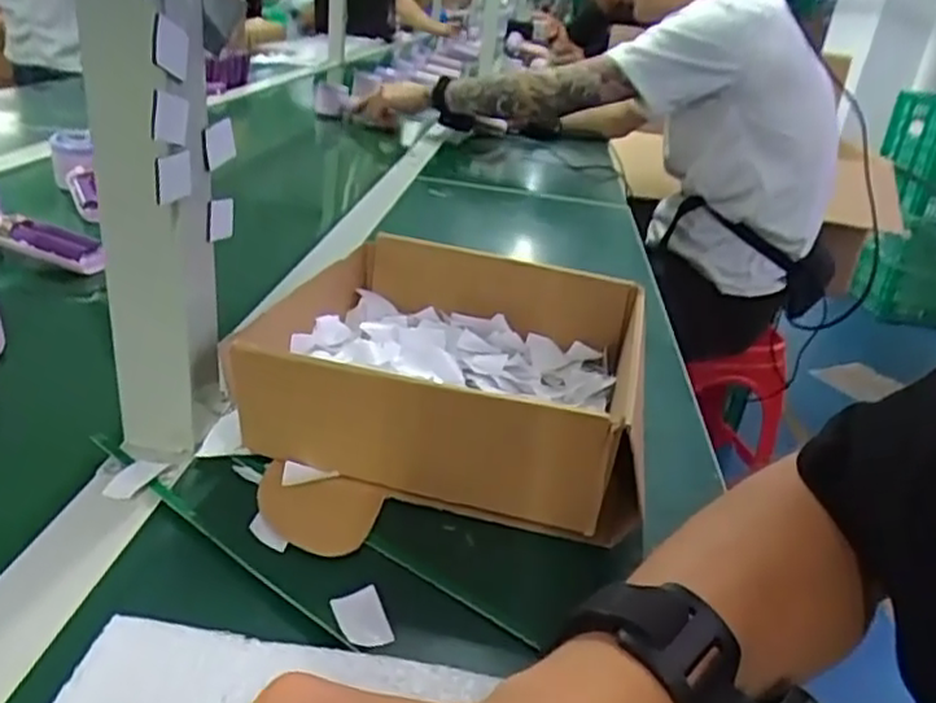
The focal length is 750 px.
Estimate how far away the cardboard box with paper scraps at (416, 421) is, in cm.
47.4
